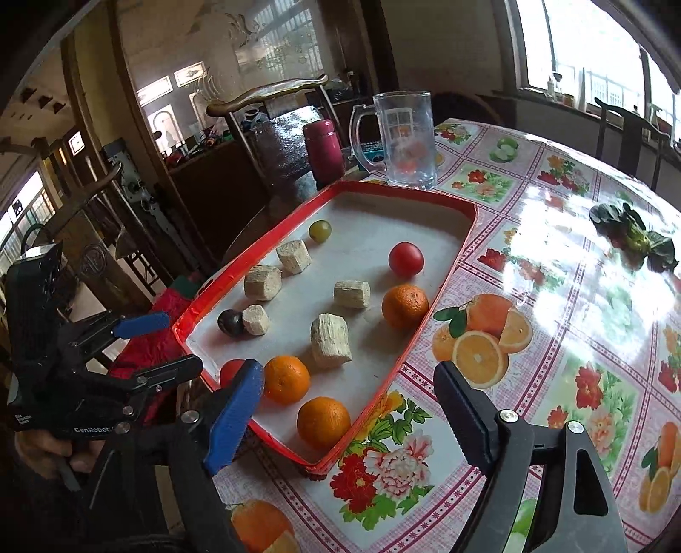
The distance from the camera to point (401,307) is 0.19 m.
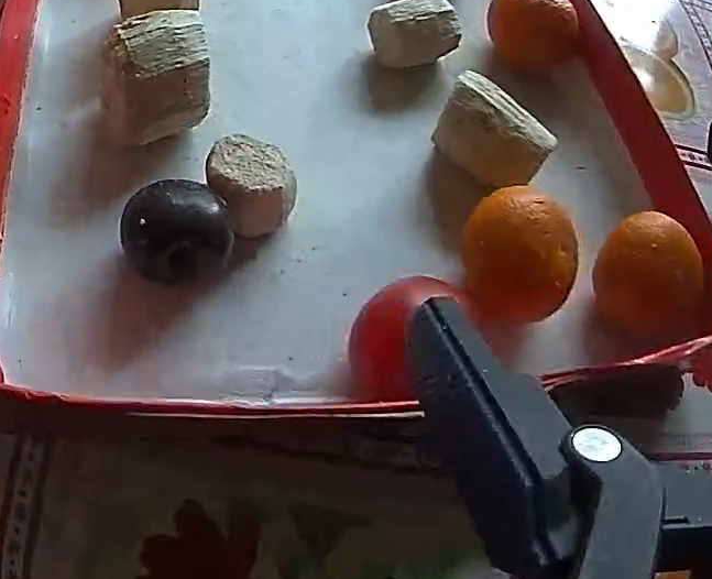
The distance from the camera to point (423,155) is 0.21 m.
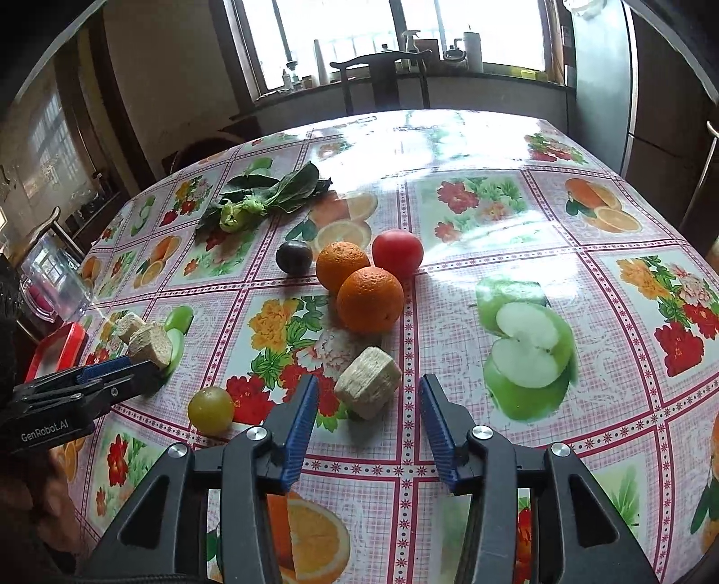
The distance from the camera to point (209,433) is 0.12 m.
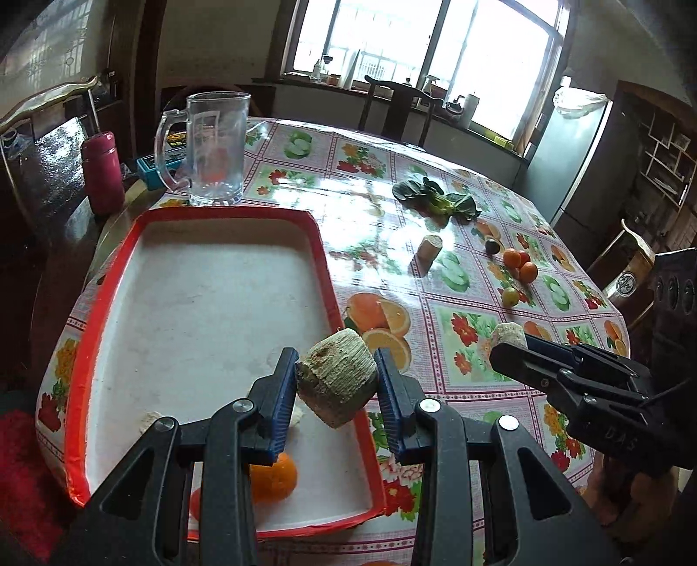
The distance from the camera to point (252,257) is 0.27 m.
